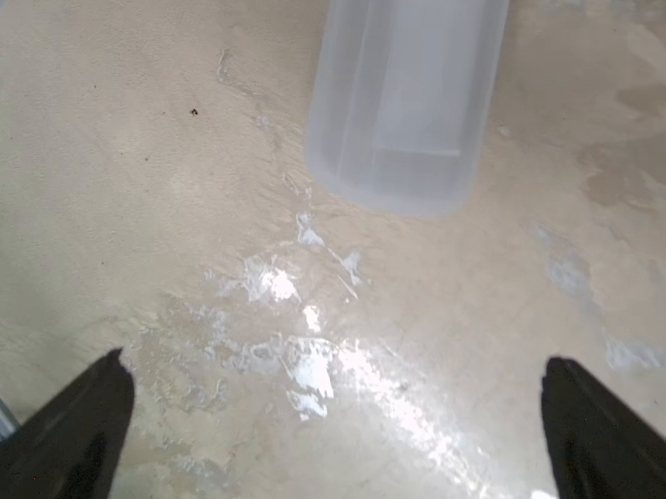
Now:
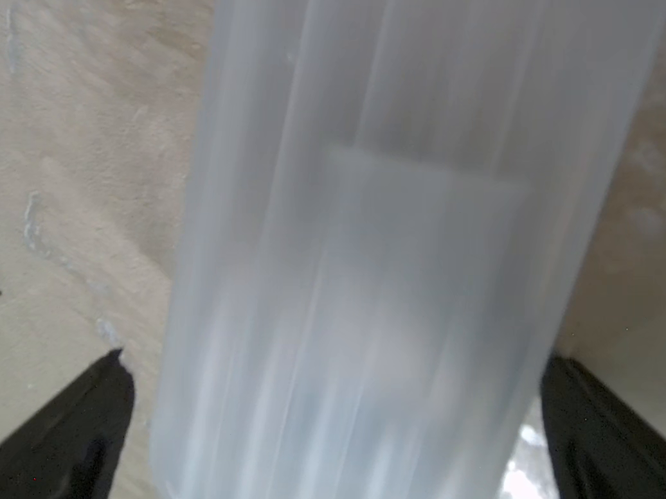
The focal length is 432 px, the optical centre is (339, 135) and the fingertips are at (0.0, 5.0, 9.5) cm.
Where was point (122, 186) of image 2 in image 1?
[279, 35]
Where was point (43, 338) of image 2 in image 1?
[222, 136]
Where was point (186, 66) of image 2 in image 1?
out of view
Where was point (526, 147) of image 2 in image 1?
out of view
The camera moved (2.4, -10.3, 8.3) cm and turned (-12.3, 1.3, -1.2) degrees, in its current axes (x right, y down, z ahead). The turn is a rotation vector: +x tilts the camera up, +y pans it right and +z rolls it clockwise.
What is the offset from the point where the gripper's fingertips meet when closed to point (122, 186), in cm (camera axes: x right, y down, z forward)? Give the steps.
Same point in image 1: (279, 35)
Lens distortion: small
Corrected for the turn = (279, 35) rotated by (12.3, -1.3, 1.2) degrees = (267, -72)
Parallax in y = -72 - 186 = -258 px
Pixels from centre = -72 - 135 = -207 px
Depth = (focal length * move down - pixels from centre * move ahead) / parallax = (432 * (-10.3) - (-207) * 8.3) / (-258) = (-4449.6 - (-1718.1)) / (-258) = -2731.5 / (-258) = 10.6 cm
Right of the camera = (x - centre x) * depth / focal length = (122 - 339) * 10.6 / 432 = -5.3 cm
Down from the camera = (y - centre y) * depth / focal length = (186 - 135) * 10.6 / 432 = 1.3 cm
Offset = (right, down, depth) - fingertips = (-5.3, 1.3, 10.6) - (0.0, 5.0, 9.5) = (-5.3, -3.7, 1.1) cm
Between the fingers? no
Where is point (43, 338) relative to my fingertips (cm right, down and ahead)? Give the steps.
Same point in image 1: (222, 136)
Lens distortion: small
Corrected for the turn = (222, 136) rotated by (12.3, -1.3, 1.2) degrees = (209, 39)
Parallax in y = 39 - 338 = -299 px
Pixels from centre = 39 - 135 = -96 px
Depth = (focal length * move down - pixels from centre * move ahead) / parallax = (432 * (-10.3) - (-96) * 8.3) / (-299) = (-4449.6 - (-796.8)) / (-299) = -3652.8 / (-299) = 12.2 cm
Right of the camera: about -8.4 cm
Down from the camera: about 5.4 cm
Offset = (right, down, depth) - fingertips = (-8.4, 5.4, 12.2) - (0.0, 5.0, 9.5) = (-8.4, 0.4, 2.7) cm
Between the fingers? no
